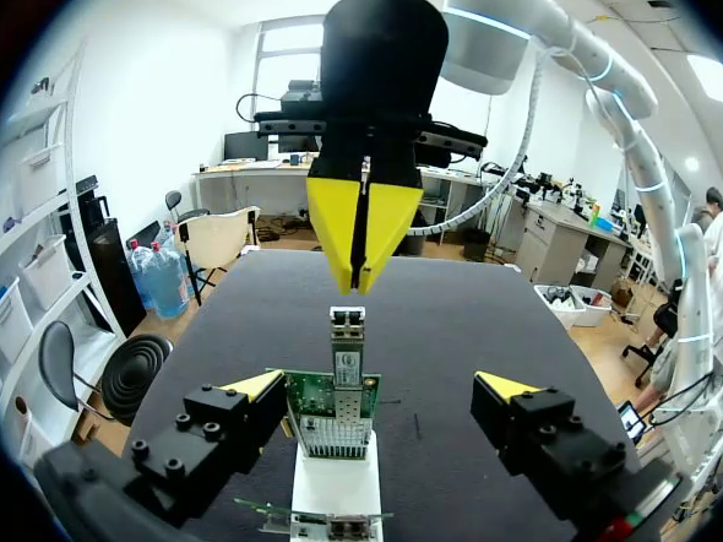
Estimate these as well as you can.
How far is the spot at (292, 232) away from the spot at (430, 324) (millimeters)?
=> 2526 mm
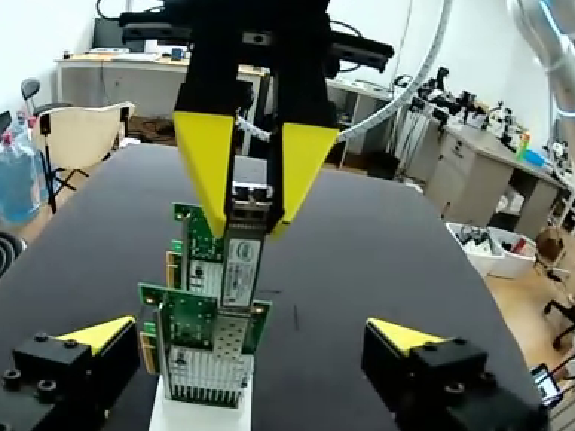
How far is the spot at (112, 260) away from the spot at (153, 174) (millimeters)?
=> 230 mm
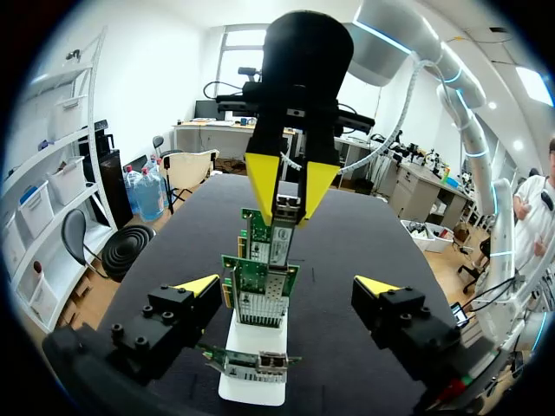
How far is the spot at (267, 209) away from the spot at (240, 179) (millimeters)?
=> 536 mm
